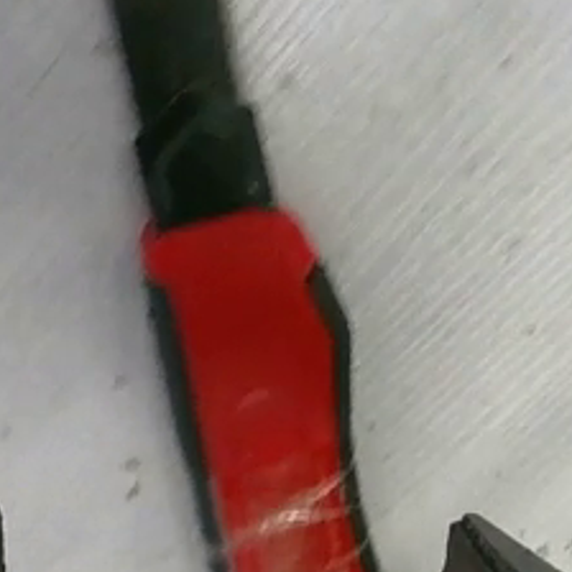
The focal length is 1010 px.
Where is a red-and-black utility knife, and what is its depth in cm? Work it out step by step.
Location: (248, 317)
Endpoints: (163, 356), (342, 314)
Size in the image = √((342 − 163)² + (356 − 314)²) = 184 px
Physical size ≈ 3.2 cm
Distance = focal length × physical size ÷ size in the image = 1010 × 3.2 ÷ 184 = 17.6 cm
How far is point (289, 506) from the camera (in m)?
0.191
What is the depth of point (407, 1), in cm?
15.6
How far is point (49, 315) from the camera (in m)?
0.173
